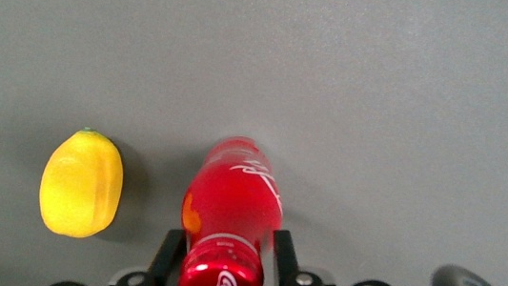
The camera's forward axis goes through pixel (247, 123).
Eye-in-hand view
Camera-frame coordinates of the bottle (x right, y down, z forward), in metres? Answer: (-0.006, 0.034, 0.147)
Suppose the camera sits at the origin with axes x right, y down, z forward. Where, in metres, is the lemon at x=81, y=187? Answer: (-0.111, 0.043, 0.244)
